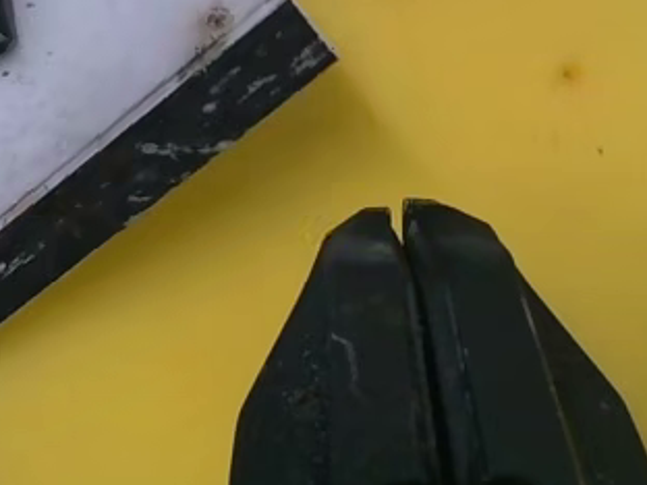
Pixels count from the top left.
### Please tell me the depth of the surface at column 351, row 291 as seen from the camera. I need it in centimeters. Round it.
It's 8 centimeters away.

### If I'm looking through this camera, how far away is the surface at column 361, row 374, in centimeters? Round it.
Somewhere near 7 centimeters.

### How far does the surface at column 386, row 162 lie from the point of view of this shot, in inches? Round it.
Approximately 5 inches.

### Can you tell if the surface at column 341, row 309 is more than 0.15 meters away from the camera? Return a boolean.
False

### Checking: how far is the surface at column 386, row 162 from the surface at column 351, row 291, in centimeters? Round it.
The distance is about 5 centimeters.

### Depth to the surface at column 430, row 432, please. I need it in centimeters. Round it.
Maybe 7 centimeters.

